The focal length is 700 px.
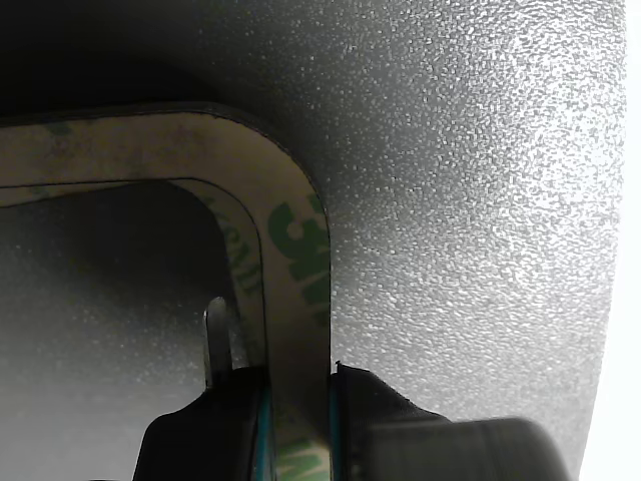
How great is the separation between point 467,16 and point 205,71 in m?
0.050

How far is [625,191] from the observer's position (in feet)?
0.448

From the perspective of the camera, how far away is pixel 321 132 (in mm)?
130

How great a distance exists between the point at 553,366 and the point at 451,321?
0.100 feet

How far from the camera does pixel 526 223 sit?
14.0 cm

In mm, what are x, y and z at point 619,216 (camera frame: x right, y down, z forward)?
(63, -9, 139)

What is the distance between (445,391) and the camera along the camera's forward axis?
16.0 cm

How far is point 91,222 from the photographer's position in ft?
0.450

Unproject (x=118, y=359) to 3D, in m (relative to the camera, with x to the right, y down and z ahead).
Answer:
(-0.050, 0.024, 0.153)

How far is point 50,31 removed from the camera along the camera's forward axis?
11.8 cm

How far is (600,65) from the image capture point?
12.4 centimetres

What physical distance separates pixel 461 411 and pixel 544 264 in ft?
0.141

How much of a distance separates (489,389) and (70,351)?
0.330 feet

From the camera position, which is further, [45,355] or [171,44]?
[45,355]

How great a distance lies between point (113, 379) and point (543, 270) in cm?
10.2

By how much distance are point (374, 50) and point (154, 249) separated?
0.198 feet

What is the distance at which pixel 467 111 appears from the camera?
12.8 cm

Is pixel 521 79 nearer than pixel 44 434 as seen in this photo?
Yes

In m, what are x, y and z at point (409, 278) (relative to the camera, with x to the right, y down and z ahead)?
(0.016, 0.005, 0.145)

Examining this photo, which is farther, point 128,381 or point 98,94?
point 128,381

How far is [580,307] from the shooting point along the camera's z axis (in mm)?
150
